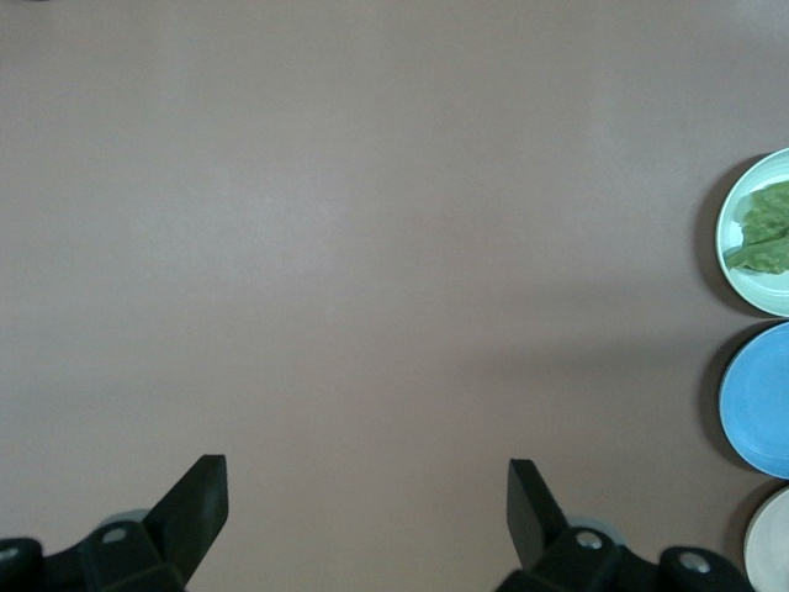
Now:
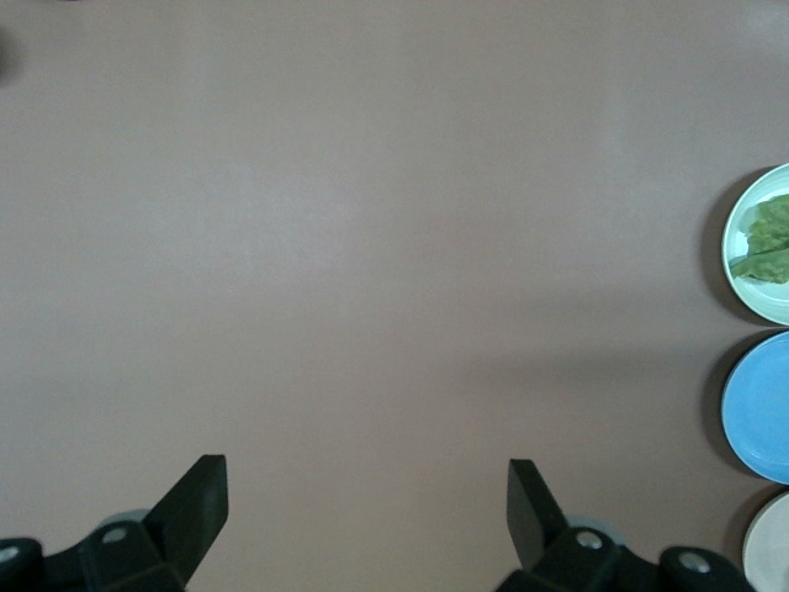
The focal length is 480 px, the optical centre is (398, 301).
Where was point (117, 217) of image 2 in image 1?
[96, 223]
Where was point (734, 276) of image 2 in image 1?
[729, 268]
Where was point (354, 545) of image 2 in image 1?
[348, 552]
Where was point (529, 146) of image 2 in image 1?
[515, 139]
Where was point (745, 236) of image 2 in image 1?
[739, 226]
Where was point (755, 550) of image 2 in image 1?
[756, 547]
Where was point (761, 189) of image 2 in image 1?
[755, 177]
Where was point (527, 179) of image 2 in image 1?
[514, 173]
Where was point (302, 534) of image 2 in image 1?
[295, 542]
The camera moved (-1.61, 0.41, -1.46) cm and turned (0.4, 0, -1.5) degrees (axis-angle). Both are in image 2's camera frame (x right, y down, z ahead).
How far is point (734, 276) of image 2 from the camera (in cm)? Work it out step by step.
In image 1: (729, 268)
Lens distortion: small
Corrected for the turn = (729, 268) rotated by (-0.4, 0, 1.5) degrees = (730, 280)
Parallax in x = 730 - 734 = -4 px, too small to triangulate
Estimated depth: about 58.5 cm
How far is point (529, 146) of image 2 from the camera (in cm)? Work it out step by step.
In image 1: (515, 139)
Lens distortion: small
Corrected for the turn = (515, 139) rotated by (-0.4, 0, 1.5) degrees = (519, 146)
Parallax in x = 519 - 529 = -10 px
Pixels from centre = 519 - 398 = 121 px
Depth = (focal length * move right - pixels from centre * move ahead) / parallax = (480 * (-1.61) - 121 * (-1.46)) / (-10) = (-772.8 - (-176.66)) / (-10) = -596.14 / (-10) = 59.6 cm
